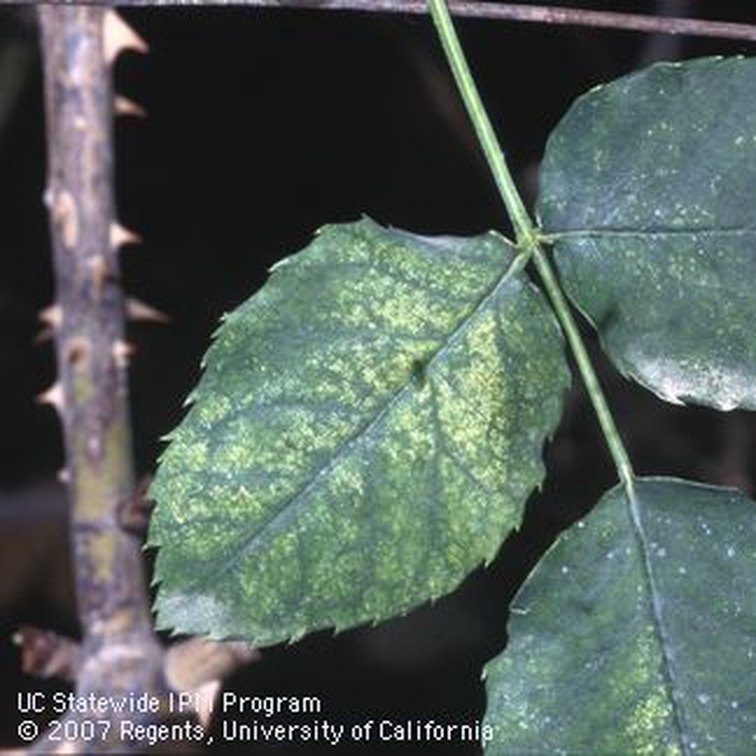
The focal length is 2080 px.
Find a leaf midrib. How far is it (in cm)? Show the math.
Position in the image: (358, 435)
Edges: (199, 586), (526, 257)
Apparent span = √((526 − 199)² + (586 − 257)²) = 464 px
Real span ≈ 4.3 cm
Distance from the camera = focal length × real span / apparent span = 2080 × 4.3 / 464 = 19.3 cm
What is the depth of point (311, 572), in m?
0.194
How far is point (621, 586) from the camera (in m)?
0.203
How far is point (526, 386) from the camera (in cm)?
20.3
